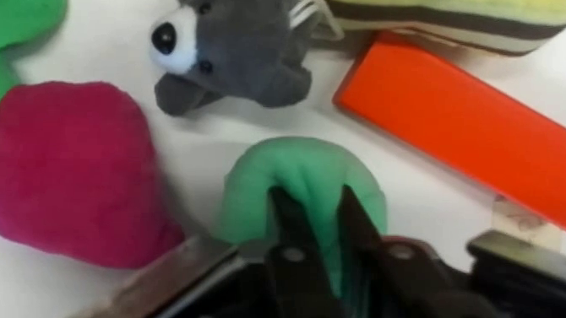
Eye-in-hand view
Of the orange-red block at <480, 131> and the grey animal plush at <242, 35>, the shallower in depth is the grey animal plush.
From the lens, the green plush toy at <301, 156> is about 18.3 cm away.
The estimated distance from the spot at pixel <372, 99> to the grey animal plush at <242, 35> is 6.0 cm.
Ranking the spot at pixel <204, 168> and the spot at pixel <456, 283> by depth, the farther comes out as the spot at pixel <204, 168>.
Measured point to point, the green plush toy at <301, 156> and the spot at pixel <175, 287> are 7.8 cm apart.
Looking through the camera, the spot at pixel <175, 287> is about 11.3 cm away.
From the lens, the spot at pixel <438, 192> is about 23.0 cm away.
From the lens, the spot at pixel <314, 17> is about 17.3 cm away.
